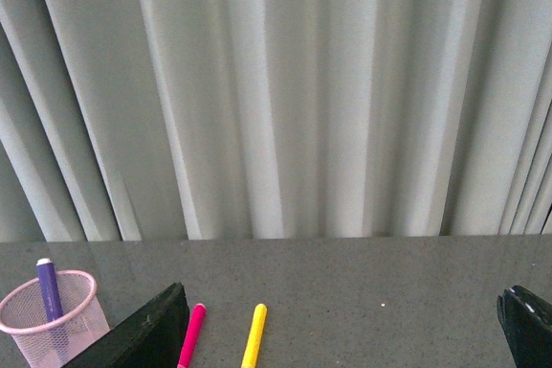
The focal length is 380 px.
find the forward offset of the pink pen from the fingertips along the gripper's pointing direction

approx. 284 mm

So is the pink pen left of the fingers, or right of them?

left

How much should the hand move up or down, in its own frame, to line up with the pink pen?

293 mm down

